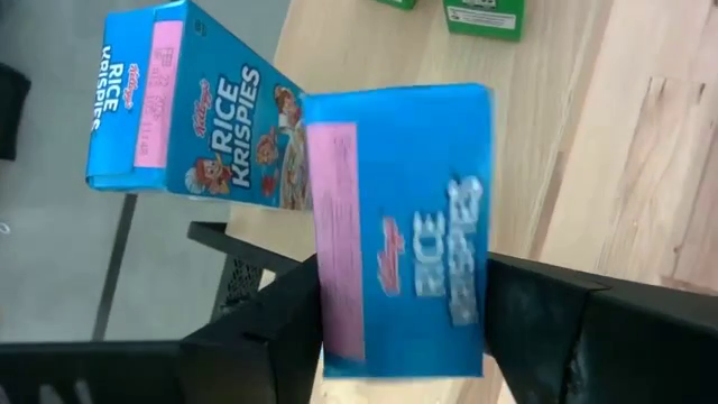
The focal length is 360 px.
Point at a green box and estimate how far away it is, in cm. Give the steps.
Position in the image: (477, 17)
Opposite edges: (447, 20), (522, 20)
Size in the image = 522 − 447 = 75 px
Physical size ≈ 4.0 cm
Depth = focal length × physical size ÷ size in the image = 360 × 4.0 ÷ 75 = 19.2 cm
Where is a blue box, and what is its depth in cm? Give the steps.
Position in the image: (399, 140)
Opposite edges: (397, 88), (405, 375)
Size in the image = √((405 − 397)² + (375 − 88)²) = 287 px
Physical size ≈ 6.9 cm
Depth = focal length × physical size ÷ size in the image = 360 × 6.9 ÷ 287 = 8.7 cm
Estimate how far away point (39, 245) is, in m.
1.75
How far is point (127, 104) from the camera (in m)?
0.14
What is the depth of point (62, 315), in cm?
165.1
